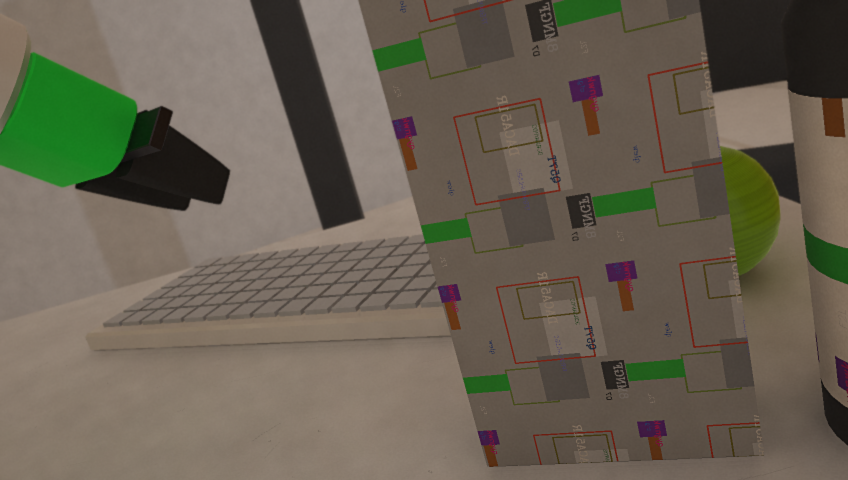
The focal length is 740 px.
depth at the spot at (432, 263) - 24.5 centimetres
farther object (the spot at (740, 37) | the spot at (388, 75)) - The spot at (740, 37)
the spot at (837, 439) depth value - 23.6 centimetres
